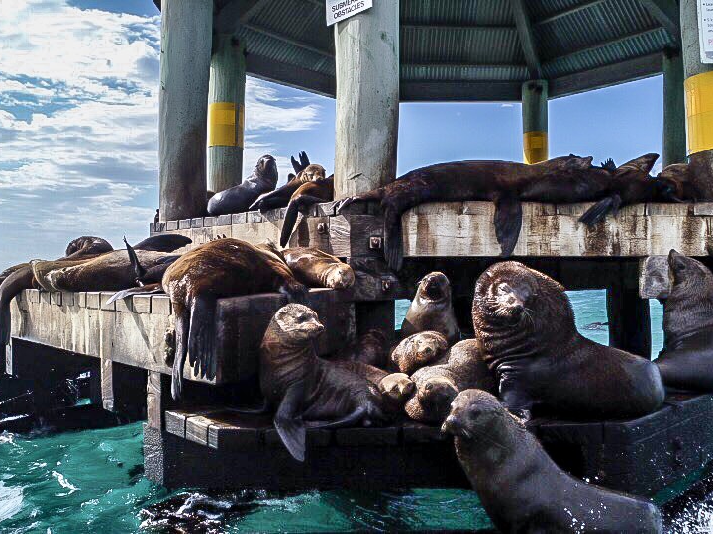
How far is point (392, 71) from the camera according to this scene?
238 inches

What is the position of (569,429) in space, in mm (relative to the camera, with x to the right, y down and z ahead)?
(1187, 906, 3627)

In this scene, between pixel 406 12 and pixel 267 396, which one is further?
pixel 406 12

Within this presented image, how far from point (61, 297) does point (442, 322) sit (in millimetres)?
3557

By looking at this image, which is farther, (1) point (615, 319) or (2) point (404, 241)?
(1) point (615, 319)

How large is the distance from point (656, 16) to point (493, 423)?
1043cm

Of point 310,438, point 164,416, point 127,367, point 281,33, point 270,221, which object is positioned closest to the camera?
point 310,438

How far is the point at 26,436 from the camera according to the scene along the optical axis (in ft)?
23.6

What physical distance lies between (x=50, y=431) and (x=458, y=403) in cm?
582

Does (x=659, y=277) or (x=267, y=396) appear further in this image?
(x=659, y=277)

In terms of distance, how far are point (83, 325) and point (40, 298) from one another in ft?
4.16

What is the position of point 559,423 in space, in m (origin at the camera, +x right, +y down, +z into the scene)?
(1.14, 0.88, 3.68)

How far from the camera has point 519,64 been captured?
14.8 m

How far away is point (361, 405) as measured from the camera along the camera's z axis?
387 cm

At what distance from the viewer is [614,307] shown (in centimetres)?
840

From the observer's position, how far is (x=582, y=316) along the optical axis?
110ft

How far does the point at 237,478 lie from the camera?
4019mm

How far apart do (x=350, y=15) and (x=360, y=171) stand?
148 centimetres

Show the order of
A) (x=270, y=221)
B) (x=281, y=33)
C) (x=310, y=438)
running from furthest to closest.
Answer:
(x=281, y=33), (x=270, y=221), (x=310, y=438)

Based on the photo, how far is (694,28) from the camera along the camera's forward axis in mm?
6078

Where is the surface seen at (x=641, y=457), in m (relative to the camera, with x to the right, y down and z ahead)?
(1.61, 1.07, 3.67)

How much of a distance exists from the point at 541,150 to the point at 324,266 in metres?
10.5

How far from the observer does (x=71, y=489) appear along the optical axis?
528 cm
